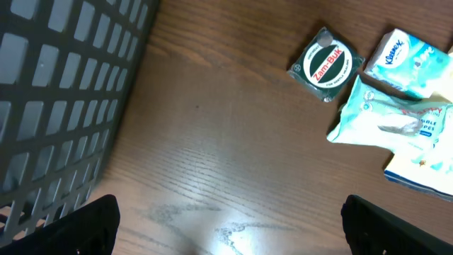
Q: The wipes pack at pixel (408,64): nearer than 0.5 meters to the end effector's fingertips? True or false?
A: true
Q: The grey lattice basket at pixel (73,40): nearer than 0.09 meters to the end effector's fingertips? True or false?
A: false
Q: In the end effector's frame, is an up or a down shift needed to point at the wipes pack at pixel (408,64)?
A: up
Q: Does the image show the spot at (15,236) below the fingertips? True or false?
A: true
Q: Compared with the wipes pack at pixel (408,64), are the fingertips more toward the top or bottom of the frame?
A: bottom
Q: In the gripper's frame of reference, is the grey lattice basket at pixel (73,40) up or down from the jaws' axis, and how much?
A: 0.058 meters up
